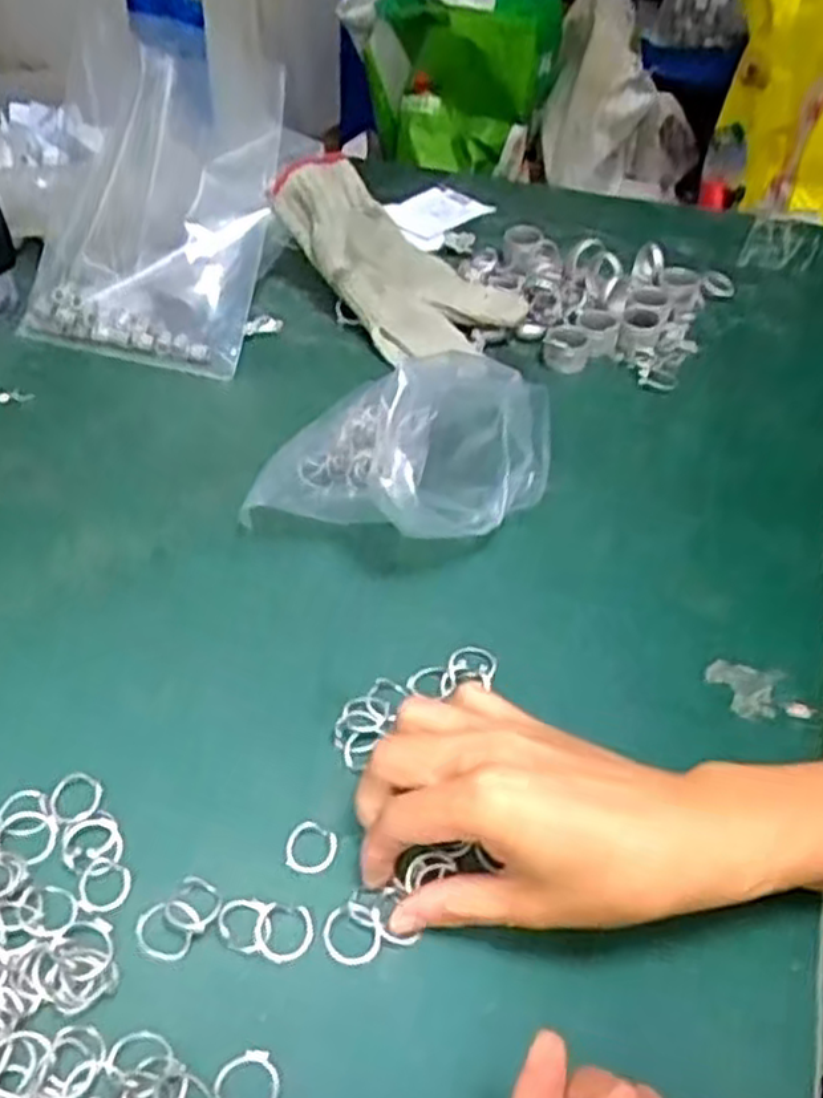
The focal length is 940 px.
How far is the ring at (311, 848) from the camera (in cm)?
36.1
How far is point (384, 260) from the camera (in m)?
0.583
